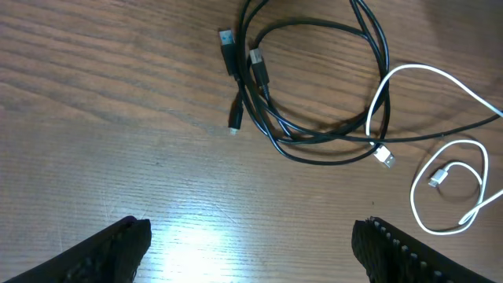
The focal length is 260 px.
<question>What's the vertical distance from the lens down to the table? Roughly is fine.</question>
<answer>~25 cm</answer>
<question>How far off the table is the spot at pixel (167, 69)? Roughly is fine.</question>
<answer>~0 cm</answer>
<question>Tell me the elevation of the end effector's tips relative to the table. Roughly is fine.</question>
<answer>~16 cm</answer>
